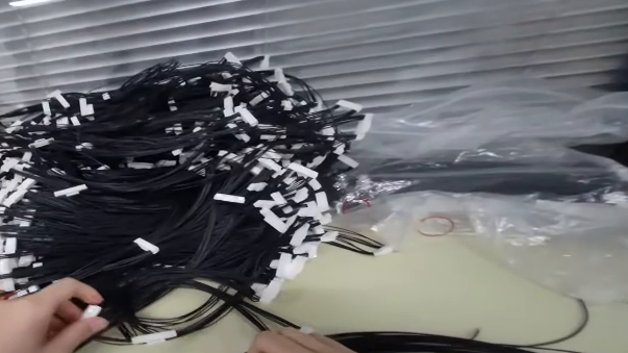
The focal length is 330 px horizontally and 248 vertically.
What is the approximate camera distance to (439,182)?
538 millimetres

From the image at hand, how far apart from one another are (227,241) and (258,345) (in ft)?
0.543

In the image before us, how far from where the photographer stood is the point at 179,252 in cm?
32.9

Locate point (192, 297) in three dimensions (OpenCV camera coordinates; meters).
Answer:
(-0.107, 0.153, 0.294)

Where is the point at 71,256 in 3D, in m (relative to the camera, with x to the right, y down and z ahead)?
(-0.218, 0.090, 0.250)

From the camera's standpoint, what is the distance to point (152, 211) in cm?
32.8

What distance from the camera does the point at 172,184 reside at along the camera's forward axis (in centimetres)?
34.7

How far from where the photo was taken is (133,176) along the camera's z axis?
35.5 centimetres

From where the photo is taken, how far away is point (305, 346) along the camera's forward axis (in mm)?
208

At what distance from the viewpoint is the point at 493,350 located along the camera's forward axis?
29.2cm

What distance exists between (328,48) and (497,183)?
0.357 m

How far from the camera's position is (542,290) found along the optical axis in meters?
0.400

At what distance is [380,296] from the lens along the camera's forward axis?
344mm

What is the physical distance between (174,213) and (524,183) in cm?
44.3

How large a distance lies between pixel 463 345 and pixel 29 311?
317mm

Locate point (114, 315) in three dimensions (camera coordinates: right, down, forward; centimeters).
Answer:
(-17.2, 16.7, 24.6)
